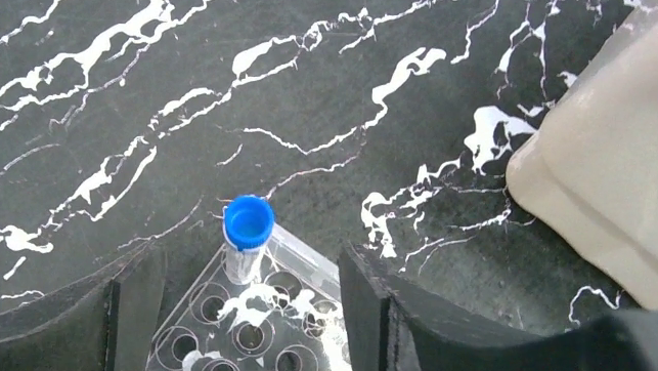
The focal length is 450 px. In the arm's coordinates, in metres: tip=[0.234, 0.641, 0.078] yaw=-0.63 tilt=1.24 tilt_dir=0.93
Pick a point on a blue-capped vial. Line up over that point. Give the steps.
Blue-capped vial: at (249, 214)
Going straight down, the gripper lands at: (249, 250)
Offset right in the picture ≈ 0.001 m
Offset up in the picture ≈ 0.001 m
Picture right, in the arm's axes = (cos(yaw), sin(yaw)) = (cos(-0.63), sin(-0.63)) = (0.808, -0.589)
Picture up, in the arm's axes = (-sin(yaw), cos(yaw)) = (0.589, 0.808)
Move = offset right * picture right + offset up * picture up = 0.001 * (0.808, -0.589) + 0.001 * (0.589, 0.808) = (0.001, 0.000) m
Target = tip + move = (0.234, 0.641) + (0.001, 0.000) = (0.235, 0.641) m
Length of the move = sqrt(0.001^2 + 0.000^2) = 0.001 m
Lined up before the move (within 0.02 m)? 0.001 < 0.02, so yes
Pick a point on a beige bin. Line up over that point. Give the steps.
Beige bin: at (608, 170)
Going straight down, the gripper lands at: (249, 250)
Offset right in the picture ≈ 0.124 m
Offset up in the picture ≈ 0.026 m
Picture right, in the arm's axes = (cos(yaw), sin(yaw)) = (cos(-0.63), sin(-0.63)) = (0.808, -0.589)
Picture up, in the arm's axes = (-sin(yaw), cos(yaw)) = (0.589, 0.808)
Move = offset right * picture right + offset up * picture up = 0.124 * (0.808, -0.589) + 0.026 * (0.589, 0.808) = (0.116, -0.052) m
Target = tip + move = (0.234, 0.641) + (0.116, -0.052) = (0.350, 0.589) m
Length of the move = sqrt(0.116^2 + (-0.052)^2) = 0.127 m
Lined up before the move (within 0.02 m)? 0.127 >= 0.02, so no
